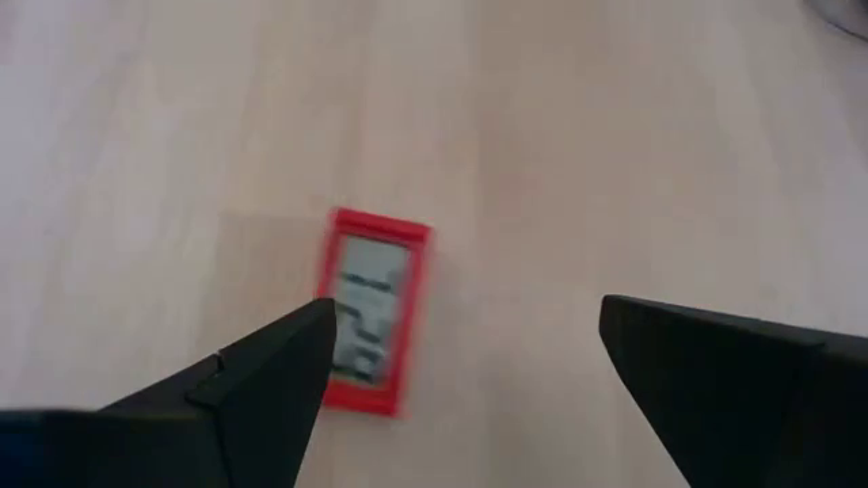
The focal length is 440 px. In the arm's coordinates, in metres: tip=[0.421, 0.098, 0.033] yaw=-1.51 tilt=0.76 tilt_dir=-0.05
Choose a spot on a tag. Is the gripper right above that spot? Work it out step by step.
Tag: at (370, 308)
Spot straight below the gripper: (449, 348)
Gap right in the image: about -0.027 m
Gap up in the image: about 0.011 m
Image right, in the arm's axes = (cos(yaw), sin(yaw)) = (cos(-1.51), sin(-1.51)) = (0.061, -0.998)
Image up, in the arm's axes = (-sin(yaw), cos(yaw)) = (0.998, 0.061)
Move = gap right * image right + gap up * image up = -0.027 * (0.061, -0.998) + 0.011 * (0.998, 0.061) = (0.009, 0.028) m
New position = tip + move = (0.421, 0.098) + (0.009, 0.028) = (0.430, 0.126) m
Length of the move = sqrt(0.009^2 + 0.028^2) = 0.029 m
Lined up (within 0.02 m)? 0.029 >= 0.02, so no
